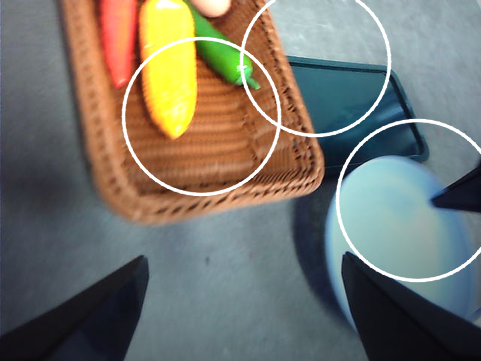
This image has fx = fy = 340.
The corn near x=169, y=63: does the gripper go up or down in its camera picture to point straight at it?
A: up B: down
A

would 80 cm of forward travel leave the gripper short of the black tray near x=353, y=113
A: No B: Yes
A

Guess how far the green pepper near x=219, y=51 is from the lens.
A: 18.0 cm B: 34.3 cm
B

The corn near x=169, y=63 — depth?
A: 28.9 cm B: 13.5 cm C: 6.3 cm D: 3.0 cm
A

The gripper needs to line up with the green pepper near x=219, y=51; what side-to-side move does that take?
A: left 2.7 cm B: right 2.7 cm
A

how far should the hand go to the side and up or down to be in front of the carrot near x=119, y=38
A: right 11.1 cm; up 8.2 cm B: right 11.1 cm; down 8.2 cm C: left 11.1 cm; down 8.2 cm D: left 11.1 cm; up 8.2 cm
D

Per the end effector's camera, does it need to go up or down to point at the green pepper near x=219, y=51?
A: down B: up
B

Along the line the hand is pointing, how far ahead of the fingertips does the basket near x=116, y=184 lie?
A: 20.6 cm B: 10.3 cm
B

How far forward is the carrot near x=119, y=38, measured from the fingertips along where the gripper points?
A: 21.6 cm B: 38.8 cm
A

